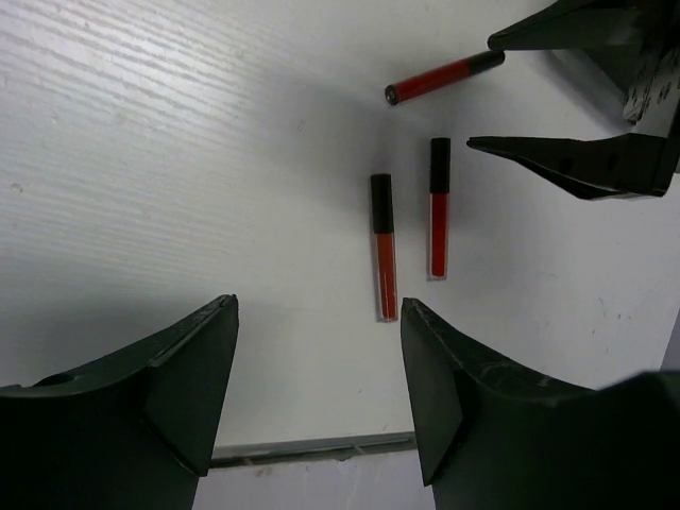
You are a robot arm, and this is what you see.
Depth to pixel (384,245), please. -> I'd estimate 282 mm.
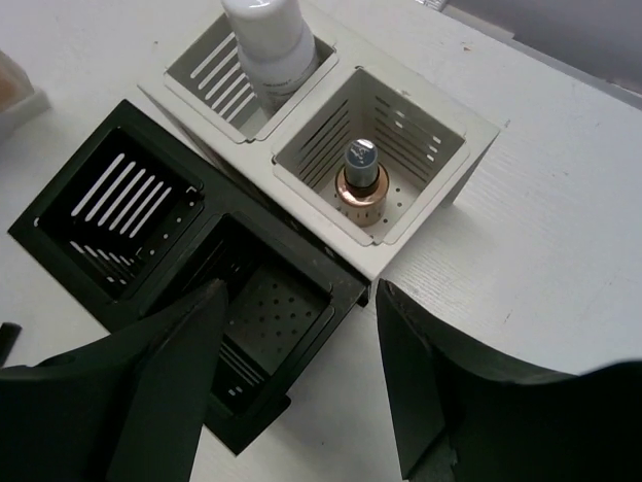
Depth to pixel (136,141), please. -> I'd estimate 238 mm.
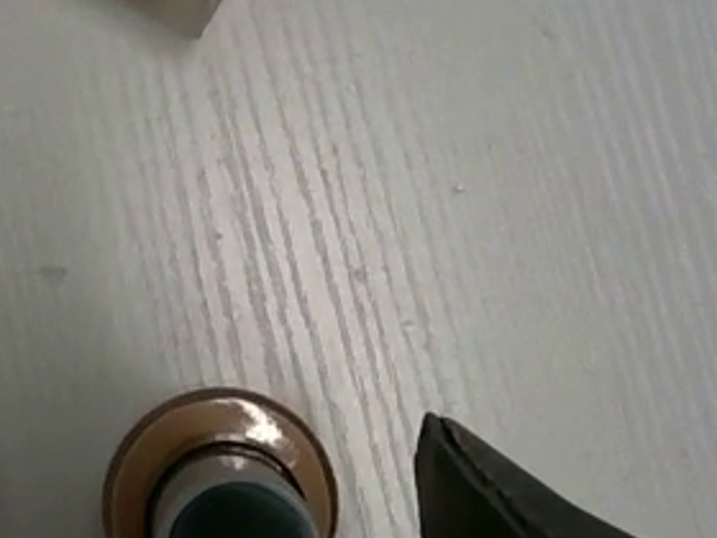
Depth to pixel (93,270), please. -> I'd estimate 199 mm.
